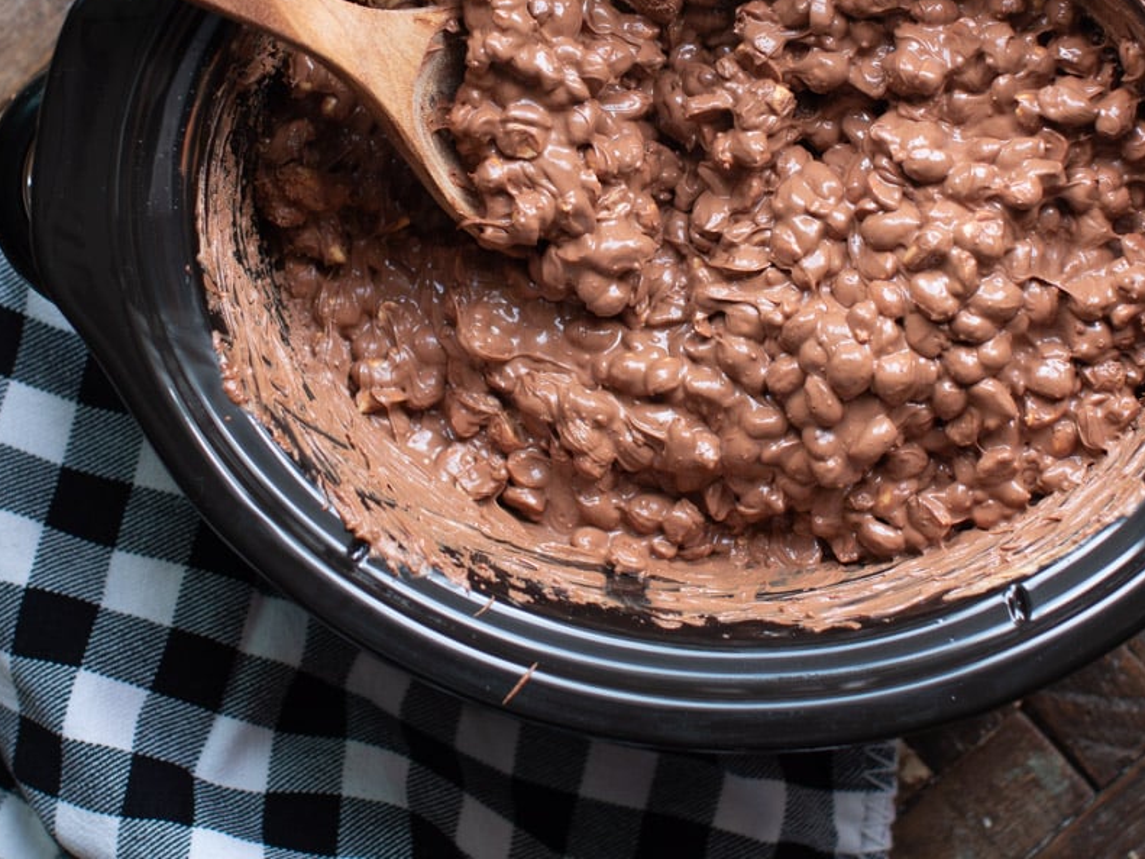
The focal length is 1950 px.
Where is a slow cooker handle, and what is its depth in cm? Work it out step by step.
Location: (13, 180)
Edges: (12, 265), (32, 80)
Span in the image = sqrt((32 - 12)**2 + (265 - 80)**2) = 186 px
Physical span ~ 5.8 cm
Distance from the camera = focal length * physical span / span in the image = 1950 * 5.8 / 186 = 60.8 cm
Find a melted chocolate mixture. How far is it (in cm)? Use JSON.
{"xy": [749, 232], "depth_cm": 62.2}
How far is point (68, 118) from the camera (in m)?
0.554
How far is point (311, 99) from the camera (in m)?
0.628
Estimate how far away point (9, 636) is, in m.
0.677
